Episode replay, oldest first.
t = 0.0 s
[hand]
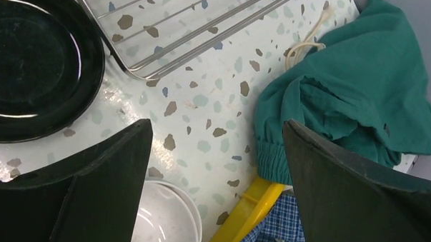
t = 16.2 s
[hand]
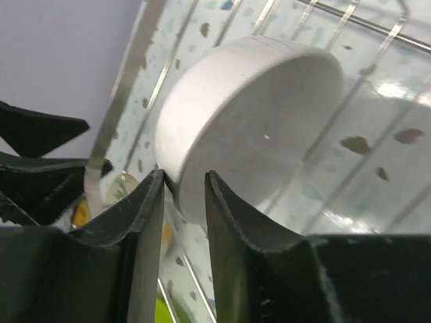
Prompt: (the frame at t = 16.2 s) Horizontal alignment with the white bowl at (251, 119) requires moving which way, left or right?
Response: right

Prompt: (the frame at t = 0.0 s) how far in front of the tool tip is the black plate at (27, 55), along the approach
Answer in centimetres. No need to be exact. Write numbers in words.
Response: eleven centimetres

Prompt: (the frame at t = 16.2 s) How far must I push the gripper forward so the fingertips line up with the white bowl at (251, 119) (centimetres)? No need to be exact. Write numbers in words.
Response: five centimetres

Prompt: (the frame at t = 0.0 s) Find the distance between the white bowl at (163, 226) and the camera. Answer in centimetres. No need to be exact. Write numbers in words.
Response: thirty centimetres

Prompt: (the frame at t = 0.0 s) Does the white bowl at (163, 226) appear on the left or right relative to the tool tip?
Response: left

